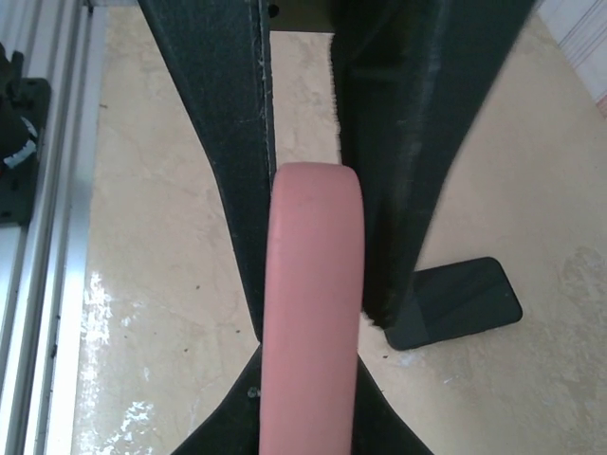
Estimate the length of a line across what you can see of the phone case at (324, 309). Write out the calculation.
Actual span ~ 1.4 cm
Edges: (264, 307), (360, 311)
Span in pixels = sqrt((360 - 264)**2 + (311 - 307)**2) = 96 px
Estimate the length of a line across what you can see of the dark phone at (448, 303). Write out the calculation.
Actual span ~ 7.3 cm
Edges: (439, 267), (457, 337)
Span in pixels = sqrt((457 - 439)**2 + (337 - 267)**2) = 72 px
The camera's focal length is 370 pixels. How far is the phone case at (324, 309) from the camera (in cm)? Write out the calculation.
Distance from the camera = focal length * actual span / span in pixels = 370 * 1.4 / 96 = 5.4 cm
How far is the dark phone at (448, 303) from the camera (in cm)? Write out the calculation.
Distance from the camera = focal length * actual span / span in pixels = 370 * 7.3 / 72 = 37.5 cm
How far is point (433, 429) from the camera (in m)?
0.339
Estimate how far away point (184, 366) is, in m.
0.340
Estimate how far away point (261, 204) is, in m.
0.063
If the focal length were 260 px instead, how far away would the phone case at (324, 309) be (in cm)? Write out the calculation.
Distance from the camera = focal length * actual span / span in pixels = 260 * 1.4 / 96 = 3.8 cm
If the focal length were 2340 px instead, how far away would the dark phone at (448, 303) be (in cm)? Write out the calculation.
Distance from the camera = focal length * actual span / span in pixels = 2340 * 7.3 / 72 = 237.2 cm
